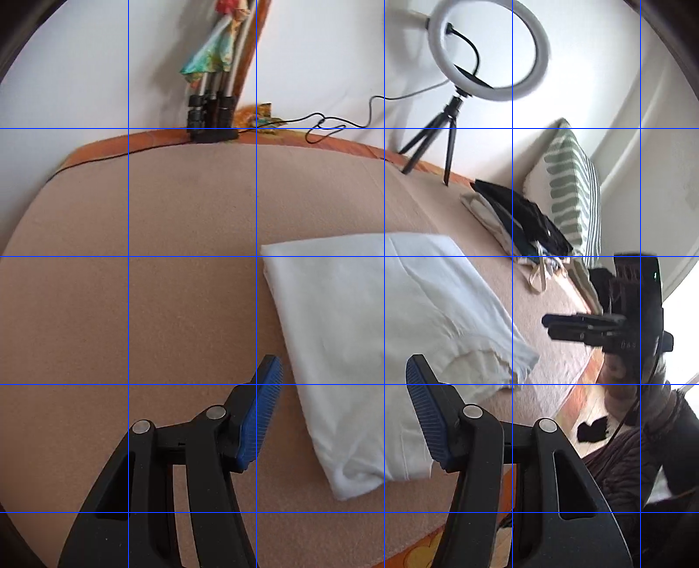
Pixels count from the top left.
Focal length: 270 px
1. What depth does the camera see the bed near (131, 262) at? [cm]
Around 17.9 centimeters.
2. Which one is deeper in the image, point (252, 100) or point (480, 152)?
Farther: point (480, 152)
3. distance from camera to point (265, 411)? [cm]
It's about 9.0 centimeters away.
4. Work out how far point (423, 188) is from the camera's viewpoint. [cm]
It's roughly 47.2 centimeters from the lens.
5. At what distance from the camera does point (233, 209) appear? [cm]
Roughly 25.9 centimeters.
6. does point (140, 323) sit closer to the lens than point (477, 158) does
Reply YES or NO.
YES
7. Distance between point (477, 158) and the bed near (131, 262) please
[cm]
~85.0 centimeters
